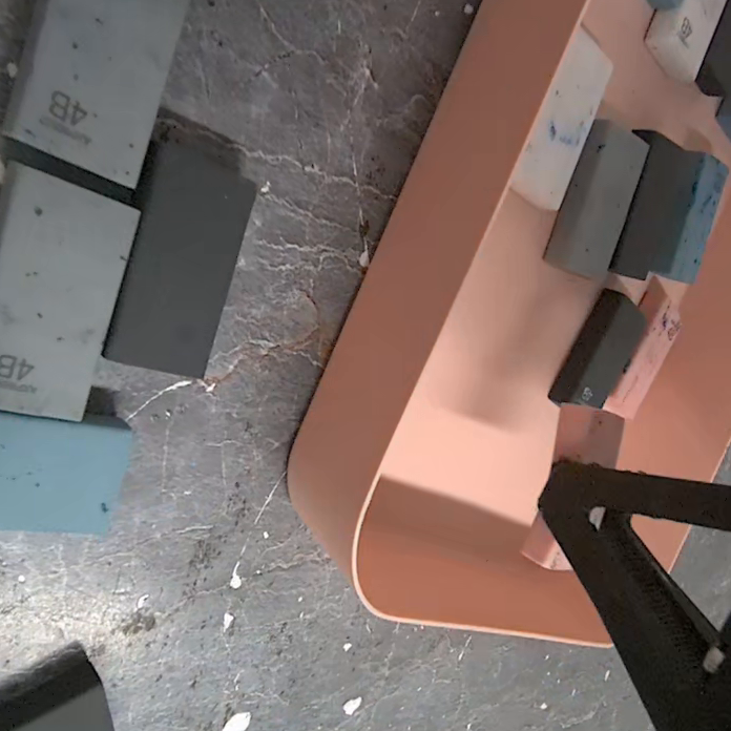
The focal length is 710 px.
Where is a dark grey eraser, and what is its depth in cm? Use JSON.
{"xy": [194, 200], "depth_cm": 15.2}
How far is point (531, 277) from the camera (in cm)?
23.5
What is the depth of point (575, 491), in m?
0.19
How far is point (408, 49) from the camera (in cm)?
18.3
